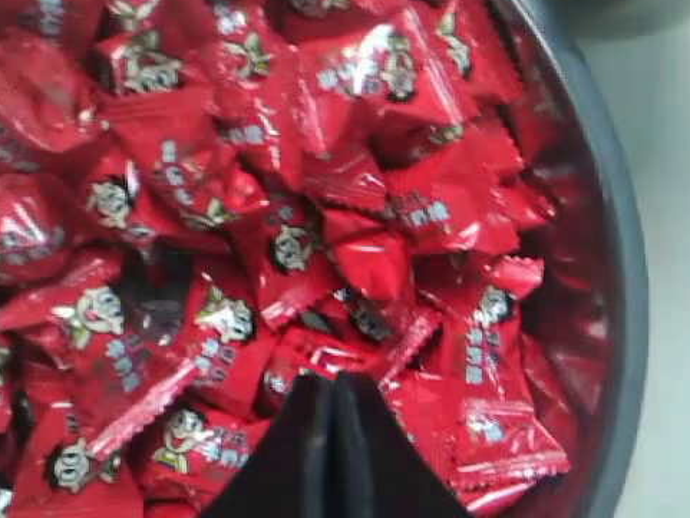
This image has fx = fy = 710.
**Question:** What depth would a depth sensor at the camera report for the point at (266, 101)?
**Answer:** 6.1 inches

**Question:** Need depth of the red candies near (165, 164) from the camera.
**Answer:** 5.8 inches

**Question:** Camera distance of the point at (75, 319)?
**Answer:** 5.9 inches

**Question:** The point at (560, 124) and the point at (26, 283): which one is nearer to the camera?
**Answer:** the point at (26, 283)

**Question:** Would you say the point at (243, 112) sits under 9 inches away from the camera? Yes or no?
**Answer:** yes

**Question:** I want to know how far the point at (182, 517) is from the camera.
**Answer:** 6.8 inches

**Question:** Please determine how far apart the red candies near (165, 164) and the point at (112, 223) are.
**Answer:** 0.9 inches

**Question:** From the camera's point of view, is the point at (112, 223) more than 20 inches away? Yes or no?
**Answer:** no

